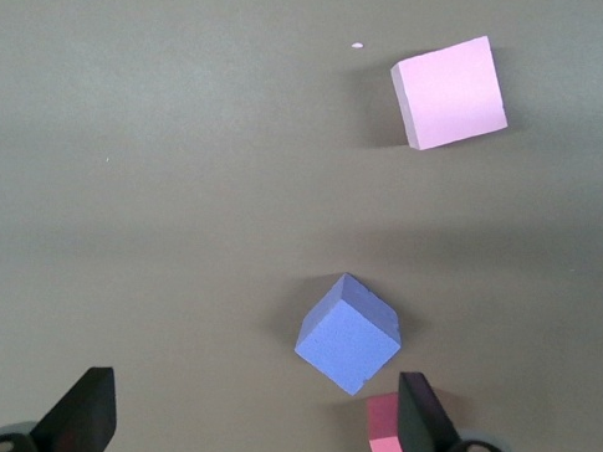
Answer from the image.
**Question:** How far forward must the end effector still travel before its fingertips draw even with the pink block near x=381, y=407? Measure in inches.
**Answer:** 9.8 inches ahead.

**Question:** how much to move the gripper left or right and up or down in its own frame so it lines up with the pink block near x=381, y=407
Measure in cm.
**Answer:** Shift 9.3 centimeters to the right and 13.1 centimeters down.

